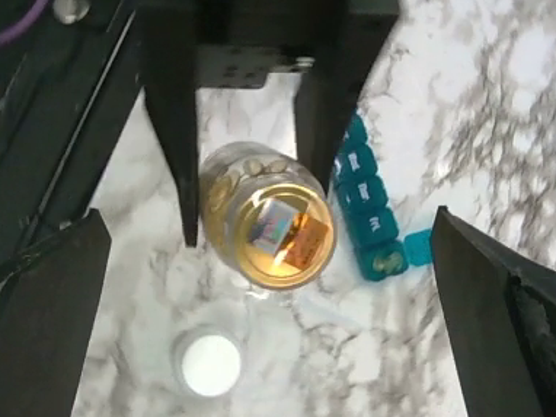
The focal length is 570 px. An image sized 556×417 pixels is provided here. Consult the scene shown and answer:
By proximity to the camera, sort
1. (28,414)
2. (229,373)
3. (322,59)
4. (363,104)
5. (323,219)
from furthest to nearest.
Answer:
(363,104) → (229,373) → (322,59) → (323,219) → (28,414)

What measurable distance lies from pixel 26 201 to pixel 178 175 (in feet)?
0.894

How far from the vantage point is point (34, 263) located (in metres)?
0.113

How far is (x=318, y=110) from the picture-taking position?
0.783 ft

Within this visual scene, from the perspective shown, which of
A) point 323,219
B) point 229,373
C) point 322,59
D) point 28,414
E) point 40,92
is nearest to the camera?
point 28,414

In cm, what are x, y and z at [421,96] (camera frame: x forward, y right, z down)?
(54.5, 13.9, -10.8)

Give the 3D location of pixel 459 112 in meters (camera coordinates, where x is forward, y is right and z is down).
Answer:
(0.551, 0.178, -0.094)

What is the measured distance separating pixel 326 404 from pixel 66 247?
1.292 feet

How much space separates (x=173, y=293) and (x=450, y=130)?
0.298 metres

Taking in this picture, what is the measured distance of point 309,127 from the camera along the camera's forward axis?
0.256 metres

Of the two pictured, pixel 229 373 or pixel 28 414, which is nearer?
pixel 28 414

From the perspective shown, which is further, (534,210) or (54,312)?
(534,210)

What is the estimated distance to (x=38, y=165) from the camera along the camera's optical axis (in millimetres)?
469

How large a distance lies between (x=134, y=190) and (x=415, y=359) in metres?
0.278

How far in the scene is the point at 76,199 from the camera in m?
0.473

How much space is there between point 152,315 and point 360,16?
335 millimetres

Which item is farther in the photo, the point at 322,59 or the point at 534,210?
the point at 534,210

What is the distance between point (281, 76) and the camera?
1.709 ft

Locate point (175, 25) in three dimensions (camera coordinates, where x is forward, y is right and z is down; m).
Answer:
(0.192, -0.035, -0.063)

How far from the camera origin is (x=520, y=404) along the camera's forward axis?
0.316ft

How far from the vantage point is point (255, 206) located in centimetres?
19.9

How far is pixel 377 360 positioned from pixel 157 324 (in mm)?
186

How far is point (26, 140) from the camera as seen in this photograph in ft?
1.540
